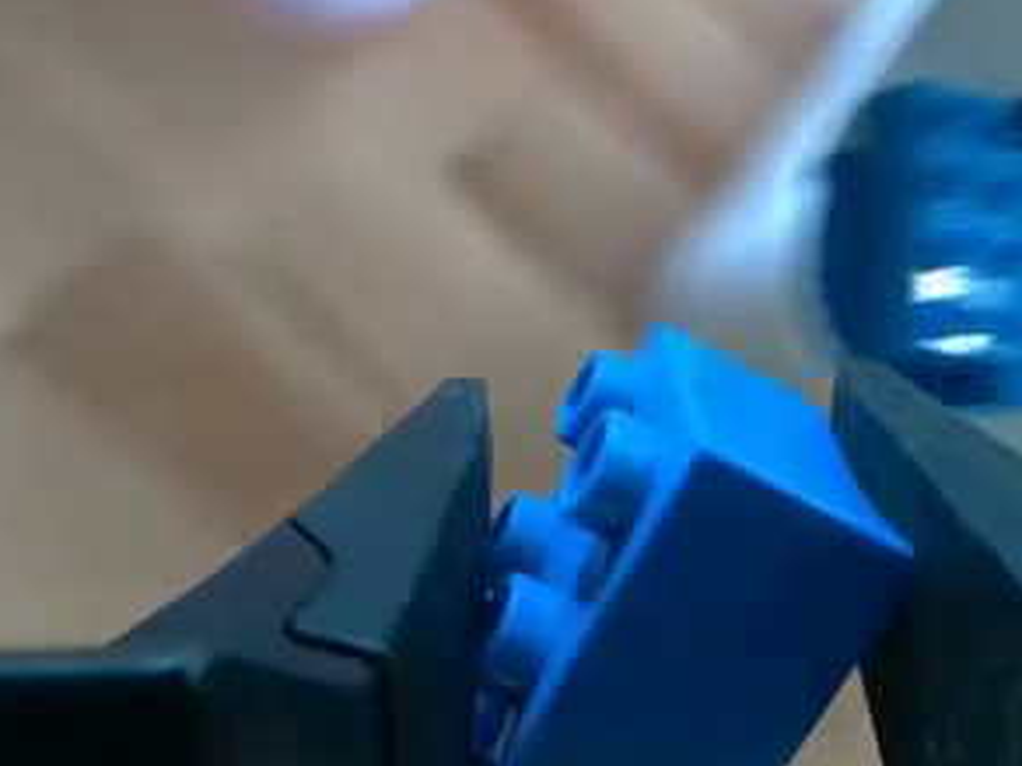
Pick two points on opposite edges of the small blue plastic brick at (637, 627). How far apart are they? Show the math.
Actual size ≈ 2.7 cm
Edges: (494, 550), (814, 723)
Apparent size = √((814 − 494)² + (723 − 550)²) = 364 px
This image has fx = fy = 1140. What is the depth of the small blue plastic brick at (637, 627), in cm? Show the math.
Distance = focal length × actual size / apparent size = 1140 × 2.7 / 364 = 8.5 cm
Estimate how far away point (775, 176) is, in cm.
24.7
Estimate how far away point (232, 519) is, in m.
0.242
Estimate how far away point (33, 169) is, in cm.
24.0
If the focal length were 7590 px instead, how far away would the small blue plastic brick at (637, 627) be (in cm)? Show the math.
Distance = focal length × actual size / apparent size = 7590 × 2.7 / 364 = 56.3 cm
